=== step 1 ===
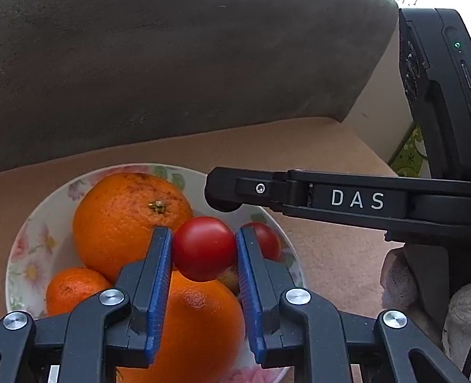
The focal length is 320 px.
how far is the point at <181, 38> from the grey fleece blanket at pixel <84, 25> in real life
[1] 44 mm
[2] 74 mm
[2] 74 mm
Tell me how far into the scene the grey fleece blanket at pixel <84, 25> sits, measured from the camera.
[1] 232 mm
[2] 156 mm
[2] 156 mm
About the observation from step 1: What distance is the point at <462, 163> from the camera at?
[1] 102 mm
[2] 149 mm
[1] 102 mm
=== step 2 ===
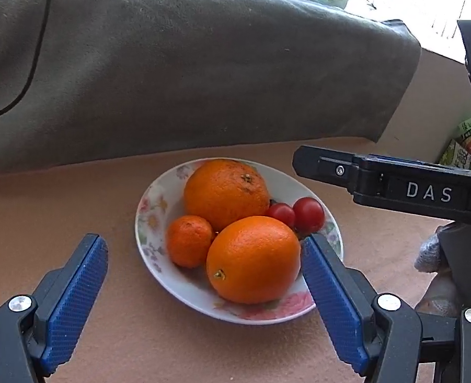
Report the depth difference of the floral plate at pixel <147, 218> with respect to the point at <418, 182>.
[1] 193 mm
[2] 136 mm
[2] 136 mm
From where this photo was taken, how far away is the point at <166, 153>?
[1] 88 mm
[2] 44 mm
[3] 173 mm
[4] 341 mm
[4] 341 mm
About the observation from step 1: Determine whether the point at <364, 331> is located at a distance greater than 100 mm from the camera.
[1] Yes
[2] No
[2] No
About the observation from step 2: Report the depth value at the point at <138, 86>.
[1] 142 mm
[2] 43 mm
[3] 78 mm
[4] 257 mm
[4] 257 mm
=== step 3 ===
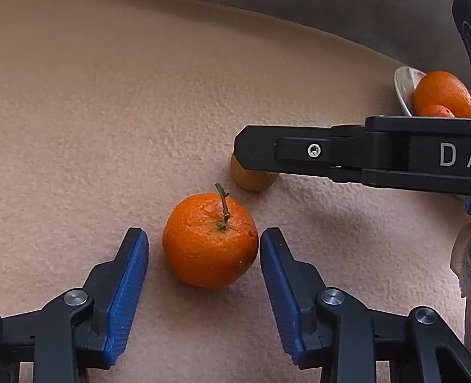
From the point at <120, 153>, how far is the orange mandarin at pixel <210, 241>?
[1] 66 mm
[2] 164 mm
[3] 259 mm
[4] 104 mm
[1] 66 mm
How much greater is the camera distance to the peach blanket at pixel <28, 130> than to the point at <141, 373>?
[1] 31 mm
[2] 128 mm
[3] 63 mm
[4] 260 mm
[1] 31 mm
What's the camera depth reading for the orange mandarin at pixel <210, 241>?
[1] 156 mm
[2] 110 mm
[2] 110 mm
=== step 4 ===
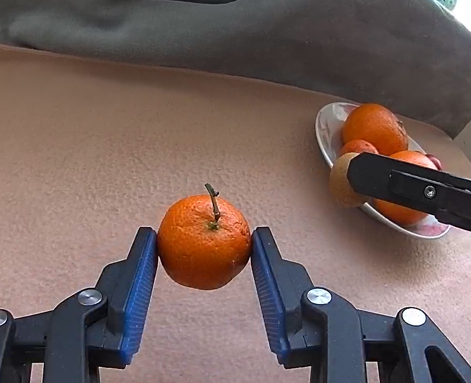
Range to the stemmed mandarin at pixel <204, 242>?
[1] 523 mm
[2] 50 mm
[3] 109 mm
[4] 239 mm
[3] 109 mm
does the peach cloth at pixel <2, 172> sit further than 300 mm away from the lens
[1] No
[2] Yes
[1] No
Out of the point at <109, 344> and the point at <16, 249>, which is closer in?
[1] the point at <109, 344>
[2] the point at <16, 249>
[1] the point at <109, 344>
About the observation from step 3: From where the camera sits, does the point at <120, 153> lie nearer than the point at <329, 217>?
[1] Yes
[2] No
[1] Yes
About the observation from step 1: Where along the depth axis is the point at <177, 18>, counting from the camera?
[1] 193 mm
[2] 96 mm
[1] 193 mm
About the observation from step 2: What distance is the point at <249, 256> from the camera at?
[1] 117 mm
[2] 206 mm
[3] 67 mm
[2] 206 mm
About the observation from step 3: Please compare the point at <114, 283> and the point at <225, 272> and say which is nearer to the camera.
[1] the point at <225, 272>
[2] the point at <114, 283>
[2] the point at <114, 283>
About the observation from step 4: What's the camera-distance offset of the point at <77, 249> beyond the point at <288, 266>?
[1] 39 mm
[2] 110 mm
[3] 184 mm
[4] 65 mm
[4] 65 mm
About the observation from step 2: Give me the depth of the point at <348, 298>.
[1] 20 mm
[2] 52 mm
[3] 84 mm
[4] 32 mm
[3] 84 mm
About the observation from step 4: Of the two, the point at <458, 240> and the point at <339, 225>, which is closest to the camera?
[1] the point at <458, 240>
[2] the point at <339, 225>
[2] the point at <339, 225>
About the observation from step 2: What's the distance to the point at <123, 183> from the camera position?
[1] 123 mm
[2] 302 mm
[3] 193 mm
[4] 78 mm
[2] 302 mm
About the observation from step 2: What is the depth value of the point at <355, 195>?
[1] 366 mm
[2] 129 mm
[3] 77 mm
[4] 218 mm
[2] 129 mm
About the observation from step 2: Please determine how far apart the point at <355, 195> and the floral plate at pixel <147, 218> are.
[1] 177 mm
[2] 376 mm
[1] 177 mm
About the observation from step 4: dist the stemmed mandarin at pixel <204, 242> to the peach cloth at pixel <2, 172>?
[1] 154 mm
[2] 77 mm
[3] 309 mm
[1] 154 mm
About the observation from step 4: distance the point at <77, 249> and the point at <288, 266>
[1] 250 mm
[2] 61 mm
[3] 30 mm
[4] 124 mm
[4] 124 mm
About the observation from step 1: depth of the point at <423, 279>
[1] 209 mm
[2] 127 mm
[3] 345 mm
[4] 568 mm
[2] 127 mm
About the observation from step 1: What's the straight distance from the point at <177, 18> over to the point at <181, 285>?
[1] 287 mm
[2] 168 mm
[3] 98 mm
[2] 168 mm
